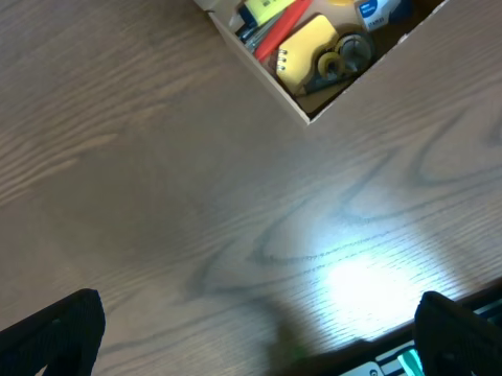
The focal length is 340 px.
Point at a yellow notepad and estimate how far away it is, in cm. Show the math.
Location: (317, 37)
Edge pixels: (279, 77), (332, 25)
Span in the image = sqrt((332 - 279)^2 + (77 - 25)^2) = 74 px
Real span: about 8.0 cm
Depth = focal length * real span / span in the image = 340 * 8.0 / 74 = 36.8 cm
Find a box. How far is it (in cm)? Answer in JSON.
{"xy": [305, 108], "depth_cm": 38.1}
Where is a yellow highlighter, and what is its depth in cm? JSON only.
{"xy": [258, 16], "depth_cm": 36.7}
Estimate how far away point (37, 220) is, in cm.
44.0
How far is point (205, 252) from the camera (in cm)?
42.6
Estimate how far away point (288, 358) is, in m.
0.43
